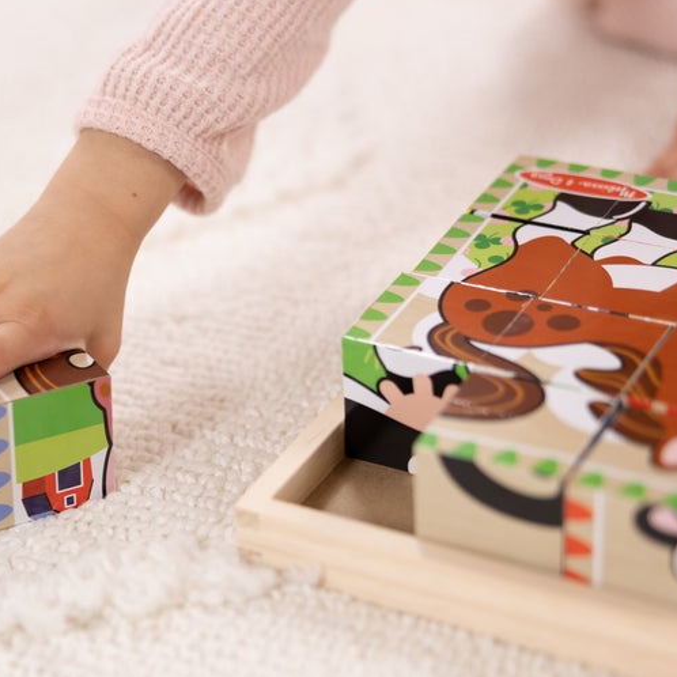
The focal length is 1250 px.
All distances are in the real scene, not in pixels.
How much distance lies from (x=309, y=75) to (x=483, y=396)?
0.35 metres

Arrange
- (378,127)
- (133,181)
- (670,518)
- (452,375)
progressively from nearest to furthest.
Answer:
1. (670,518)
2. (452,375)
3. (133,181)
4. (378,127)

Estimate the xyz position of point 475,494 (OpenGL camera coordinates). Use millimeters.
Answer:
(55, -63, -502)

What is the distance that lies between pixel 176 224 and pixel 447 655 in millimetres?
450

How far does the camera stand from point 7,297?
1.98 feet

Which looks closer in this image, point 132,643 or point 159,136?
point 132,643

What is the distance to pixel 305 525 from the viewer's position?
544 millimetres

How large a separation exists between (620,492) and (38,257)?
1.04 feet

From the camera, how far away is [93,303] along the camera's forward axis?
2.09ft

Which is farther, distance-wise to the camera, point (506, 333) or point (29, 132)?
point (29, 132)

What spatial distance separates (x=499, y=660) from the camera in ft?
1.68

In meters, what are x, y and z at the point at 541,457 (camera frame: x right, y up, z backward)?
(0.08, -0.05, -0.49)

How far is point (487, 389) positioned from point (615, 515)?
0.08 meters

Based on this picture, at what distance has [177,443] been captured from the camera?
66cm

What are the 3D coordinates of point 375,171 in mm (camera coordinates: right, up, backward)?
(28, 126, -955)

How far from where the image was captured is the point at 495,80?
42.6 inches

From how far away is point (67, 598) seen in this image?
55 cm

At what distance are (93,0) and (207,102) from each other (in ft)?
2.13

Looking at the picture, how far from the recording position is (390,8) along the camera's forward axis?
1238 mm

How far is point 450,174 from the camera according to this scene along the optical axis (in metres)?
0.95

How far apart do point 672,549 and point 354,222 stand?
0.47 meters

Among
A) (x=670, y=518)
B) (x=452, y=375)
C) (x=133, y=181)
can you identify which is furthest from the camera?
(x=133, y=181)
